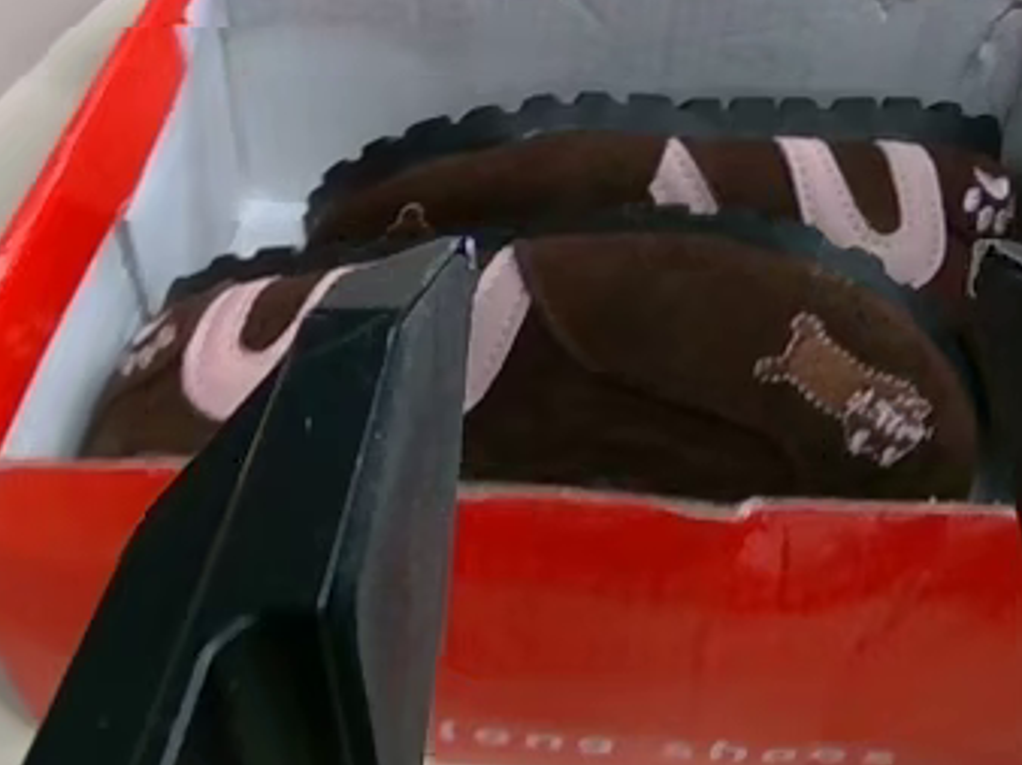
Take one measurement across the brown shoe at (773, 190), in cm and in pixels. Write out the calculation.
Real size ≈ 13.9 cm
Edges: (371, 145), (1014, 218)
Size in the image = √((1014 − 371)² + (218 − 145)²) = 647 px
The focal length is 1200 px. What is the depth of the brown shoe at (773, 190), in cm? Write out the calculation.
Depth = focal length × real size ÷ size in the image = 1200 × 13.9 ÷ 647 = 25.8 cm
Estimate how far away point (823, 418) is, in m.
0.20
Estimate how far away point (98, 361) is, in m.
0.21
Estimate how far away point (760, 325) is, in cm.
20.5
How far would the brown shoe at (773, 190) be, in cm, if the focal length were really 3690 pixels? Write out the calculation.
Depth = focal length × real size ÷ size in the image = 3690 × 13.9 ÷ 647 = 79.3 cm
